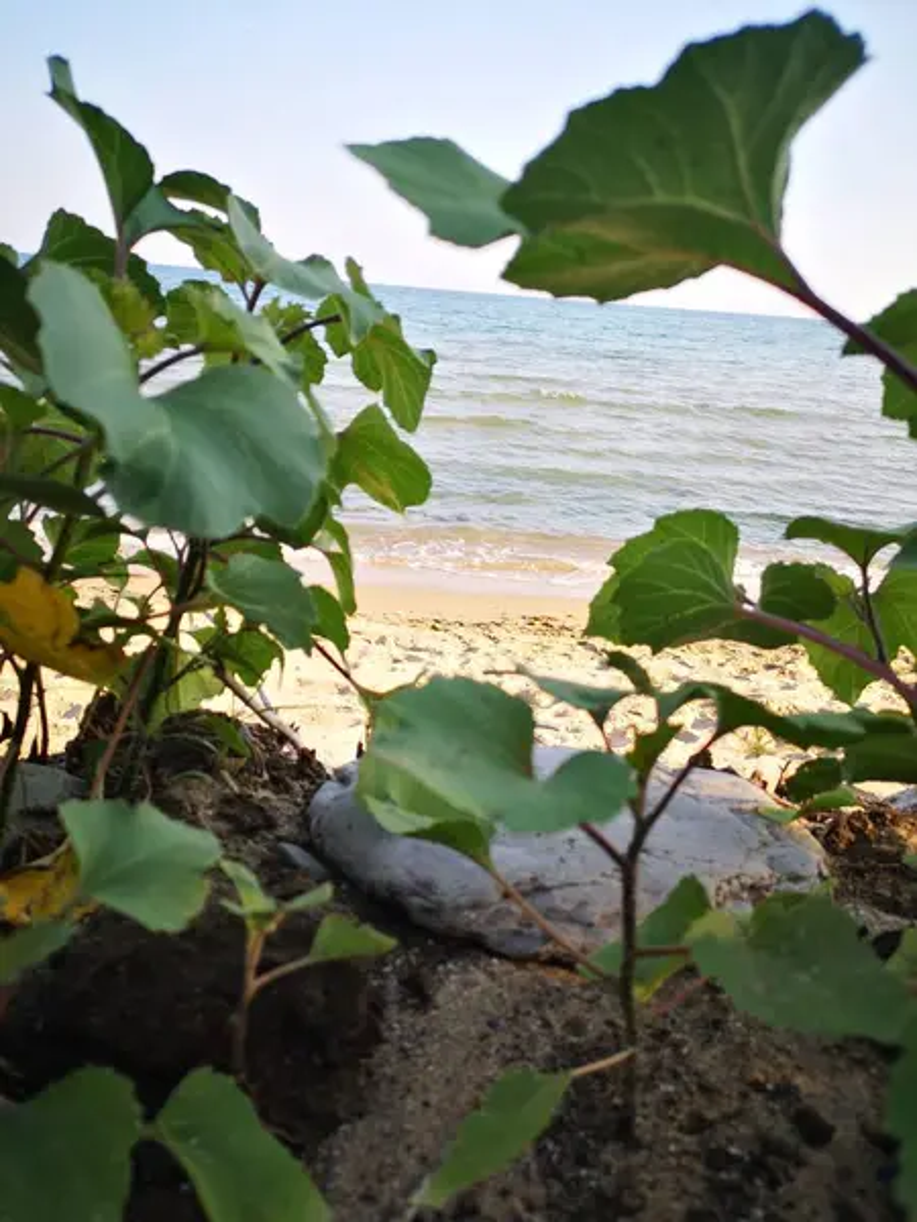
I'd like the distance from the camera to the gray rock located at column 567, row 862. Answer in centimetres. ~68.0 cm
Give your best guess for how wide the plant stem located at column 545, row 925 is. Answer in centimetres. ~0.3 cm
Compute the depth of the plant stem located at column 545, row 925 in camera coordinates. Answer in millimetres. ~529 mm
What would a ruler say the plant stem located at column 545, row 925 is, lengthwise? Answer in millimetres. ~51 mm
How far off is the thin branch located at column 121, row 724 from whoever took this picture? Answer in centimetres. ~58.3 cm
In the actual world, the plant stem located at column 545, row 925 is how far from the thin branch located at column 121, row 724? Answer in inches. ~6.3 in
